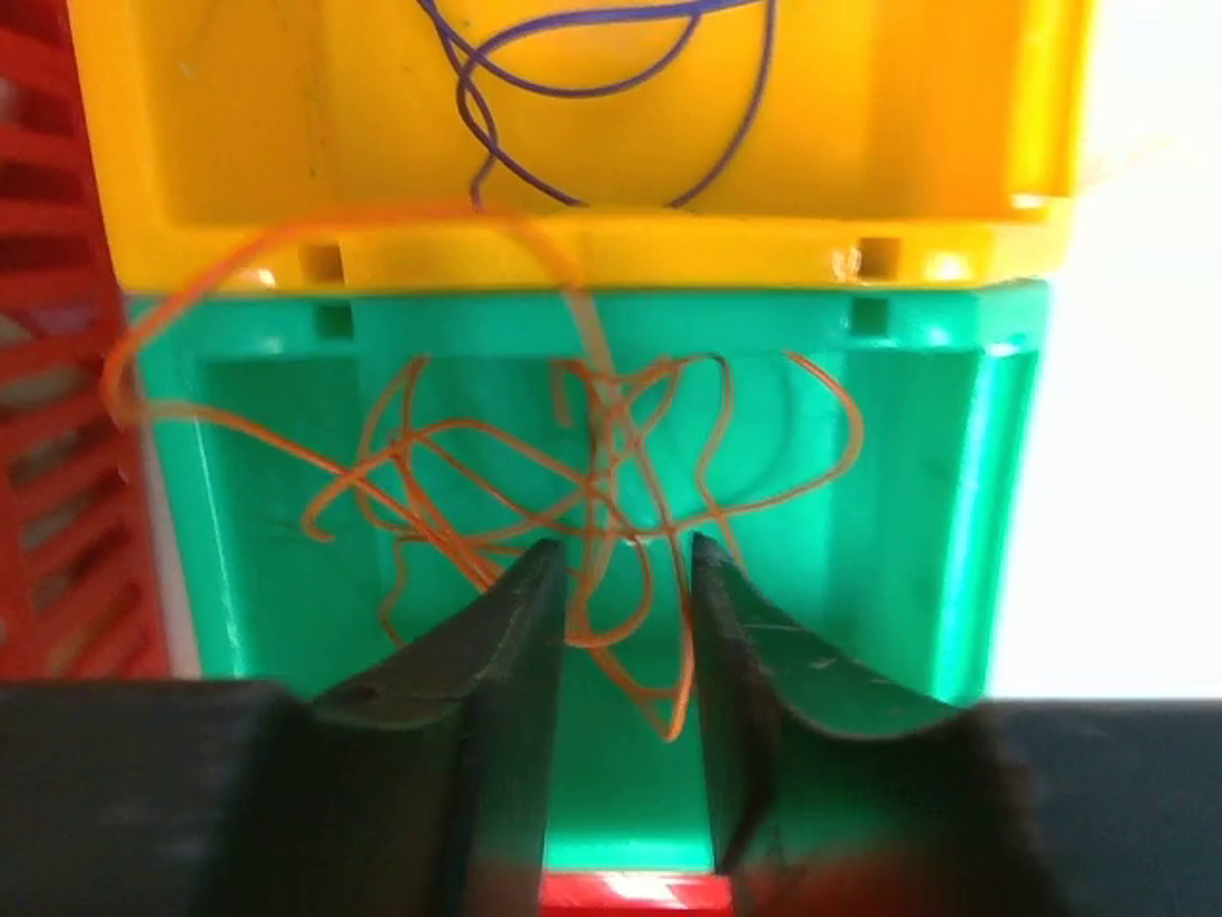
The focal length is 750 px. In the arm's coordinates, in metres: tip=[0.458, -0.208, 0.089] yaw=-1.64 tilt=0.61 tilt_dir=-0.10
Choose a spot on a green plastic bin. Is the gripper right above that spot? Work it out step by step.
Green plastic bin: at (884, 558)
Where the gripper would land: (623, 473)
Offset right in the image ≈ 0.067 m
Offset up in the image ≈ -0.018 m
Image right, in the arm's axes = (cos(yaw), sin(yaw)) = (cos(-1.64), sin(-1.64)) = (-0.069, -0.998)
Image up, in the arm's axes = (-sin(yaw), cos(yaw)) = (0.998, -0.069)
Move = offset right × image right + offset up × image up = 0.067 × (-0.069, -0.998) + (-0.018) × (0.998, -0.069) = (-0.023, -0.066) m
Target = tip + move = (0.458, -0.208) + (-0.023, -0.066) = (0.435, -0.274) m
Length of the move = √((-0.023)² + (-0.066)²) = 0.070 m
Lined up (within 0.02 m)? 0.070 ≥ 0.02, so no
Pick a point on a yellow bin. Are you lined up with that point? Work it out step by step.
Yellow bin: at (905, 157)
Where the gripper would land: (623, 473)
Offset right in the image ≈ 0.067 m
Offset up in the image ≈ 0.080 m
Image right, in the arm's axes = (cos(yaw), sin(yaw)) = (cos(-1.64), sin(-1.64)) = (-0.069, -0.998)
Image up, in the arm's axes = (-sin(yaw), cos(yaw)) = (0.998, -0.069)
Move = offset right × image right + offset up × image up = 0.067 × (-0.069, -0.998) + 0.080 × (0.998, -0.069) = (0.075, -0.072) m
Target = tip + move = (0.458, -0.208) + (0.075, -0.072) = (0.533, -0.280) m
Length of the move = √(0.075² + (-0.072)²) = 0.104 m
Lined up (within 0.02 m)? 0.104 ≥ 0.02, so no
